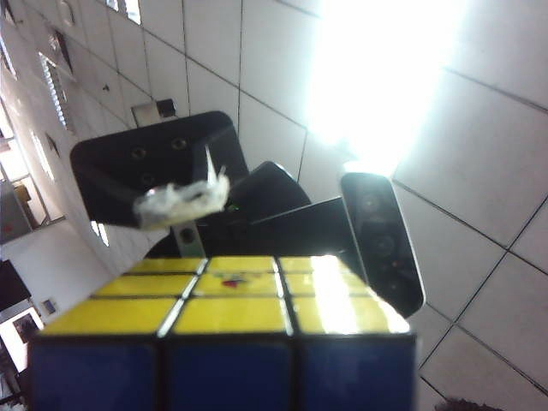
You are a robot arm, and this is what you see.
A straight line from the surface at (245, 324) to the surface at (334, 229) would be 0.12 metres long.
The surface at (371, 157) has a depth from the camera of 1.93 metres.
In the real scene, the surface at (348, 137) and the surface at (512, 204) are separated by 0.79 metres, point to point.
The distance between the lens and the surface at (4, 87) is 6.05 metres.
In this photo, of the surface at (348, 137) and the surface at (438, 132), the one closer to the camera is the surface at (438, 132).
